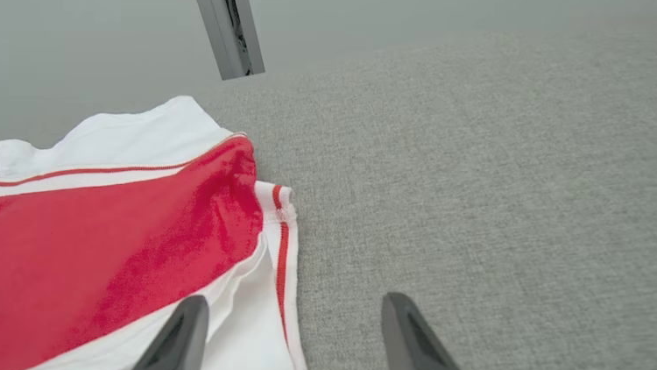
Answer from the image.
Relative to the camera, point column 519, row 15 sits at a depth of 615 mm.
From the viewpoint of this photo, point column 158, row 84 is 619 mm away.
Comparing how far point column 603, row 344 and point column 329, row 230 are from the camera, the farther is point column 329, row 230.
